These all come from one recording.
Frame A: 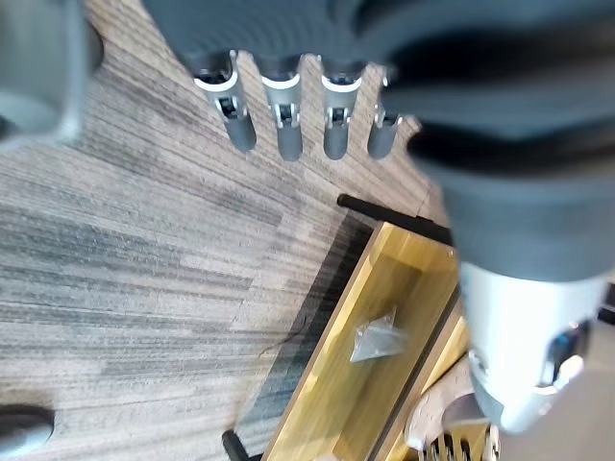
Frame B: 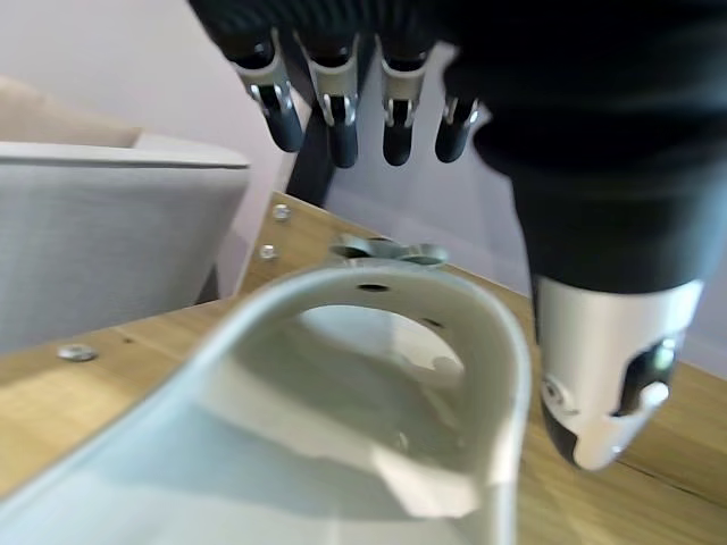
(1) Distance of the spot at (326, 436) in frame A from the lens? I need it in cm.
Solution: Roughly 67.2 centimeters.
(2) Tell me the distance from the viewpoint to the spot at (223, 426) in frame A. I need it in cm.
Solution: Maybe 61.8 centimeters.
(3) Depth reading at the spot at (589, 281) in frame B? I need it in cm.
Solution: The camera is 7.6 centimeters from the spot at (589, 281) in frame B.
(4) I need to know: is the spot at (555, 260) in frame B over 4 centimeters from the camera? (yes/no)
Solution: yes
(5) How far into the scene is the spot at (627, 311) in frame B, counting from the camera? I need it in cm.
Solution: About 7.6 centimeters.
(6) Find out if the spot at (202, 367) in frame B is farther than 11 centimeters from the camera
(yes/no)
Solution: yes
